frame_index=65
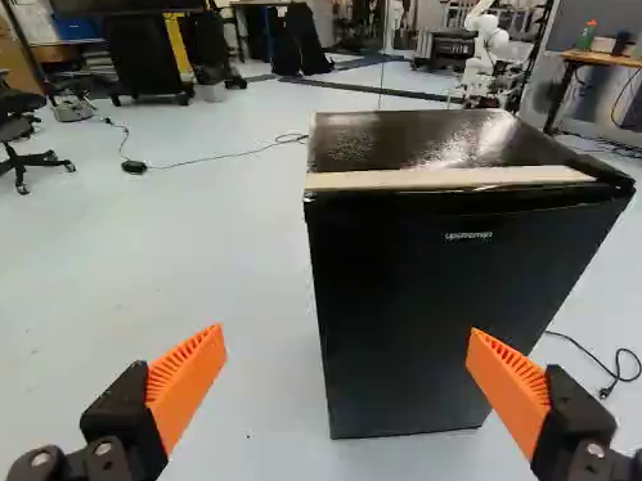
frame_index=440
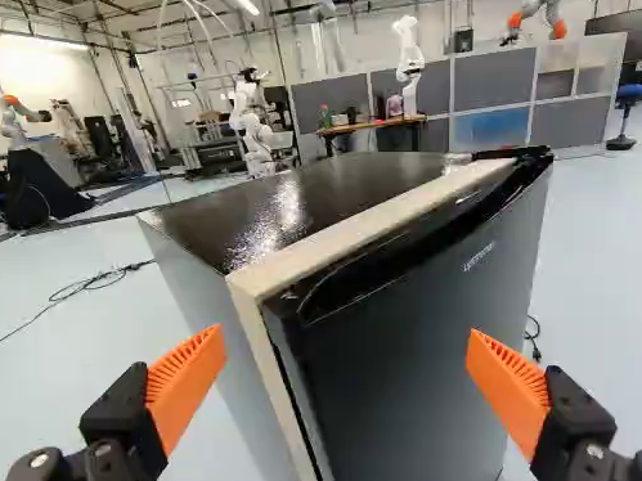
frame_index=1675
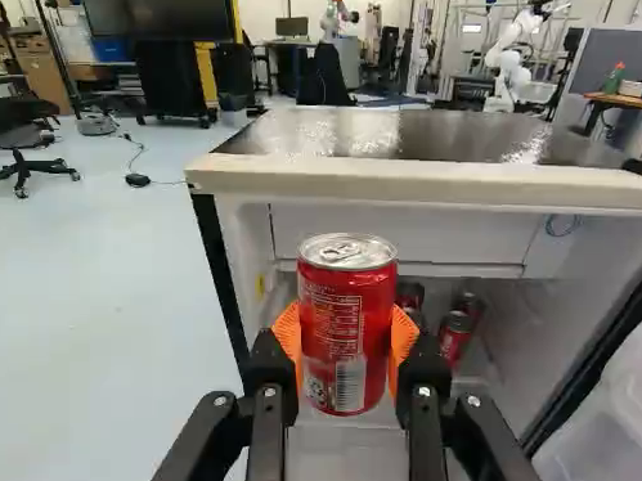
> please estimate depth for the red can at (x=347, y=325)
Approximately 0.155 meters.
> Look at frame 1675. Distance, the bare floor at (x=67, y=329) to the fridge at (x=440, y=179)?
Approximately 1.441 meters.
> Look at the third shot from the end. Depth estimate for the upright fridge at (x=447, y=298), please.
Approximately 0.517 meters.
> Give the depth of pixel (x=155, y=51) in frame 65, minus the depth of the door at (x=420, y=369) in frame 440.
3.656 meters.
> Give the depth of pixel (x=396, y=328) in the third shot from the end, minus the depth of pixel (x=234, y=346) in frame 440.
0.246 meters.
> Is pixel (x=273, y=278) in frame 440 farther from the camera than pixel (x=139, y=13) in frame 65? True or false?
False.
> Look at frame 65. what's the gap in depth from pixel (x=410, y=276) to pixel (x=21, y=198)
Approximately 1.819 meters.
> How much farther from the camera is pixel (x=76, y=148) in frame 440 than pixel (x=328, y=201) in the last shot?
6.716 meters.
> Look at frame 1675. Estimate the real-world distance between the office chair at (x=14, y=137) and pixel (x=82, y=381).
Approximately 2.072 meters.
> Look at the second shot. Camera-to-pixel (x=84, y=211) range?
Approximately 5.293 meters.
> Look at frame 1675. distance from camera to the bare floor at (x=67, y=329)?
Approximately 1.186 meters.
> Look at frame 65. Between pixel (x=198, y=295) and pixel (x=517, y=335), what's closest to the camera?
Pixel (x=517, y=335).
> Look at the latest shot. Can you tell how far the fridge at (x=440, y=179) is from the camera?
Approximately 0.258 meters.
